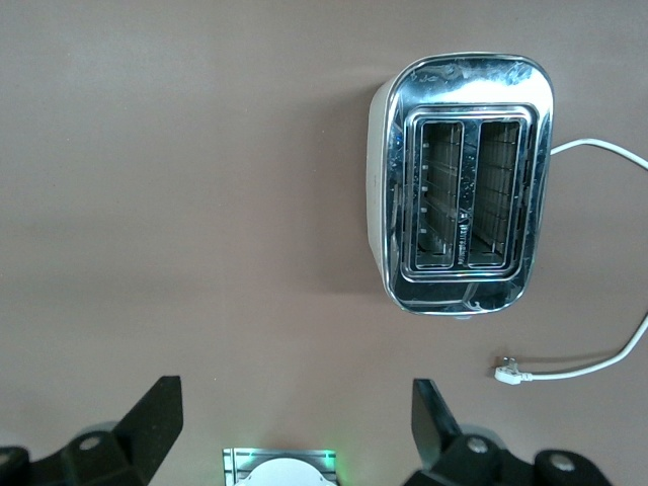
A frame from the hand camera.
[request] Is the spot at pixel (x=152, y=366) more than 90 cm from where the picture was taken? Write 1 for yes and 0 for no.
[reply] 0
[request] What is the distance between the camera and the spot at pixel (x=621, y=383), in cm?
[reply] Around 64.2 cm.
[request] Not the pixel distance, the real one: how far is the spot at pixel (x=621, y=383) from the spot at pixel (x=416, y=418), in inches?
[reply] Around 27.4 in.
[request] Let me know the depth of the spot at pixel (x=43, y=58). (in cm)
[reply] Around 49.3 cm.
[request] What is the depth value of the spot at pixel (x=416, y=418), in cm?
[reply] Around 14.2 cm.
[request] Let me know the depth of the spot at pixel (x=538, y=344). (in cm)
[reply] Around 62.0 cm.
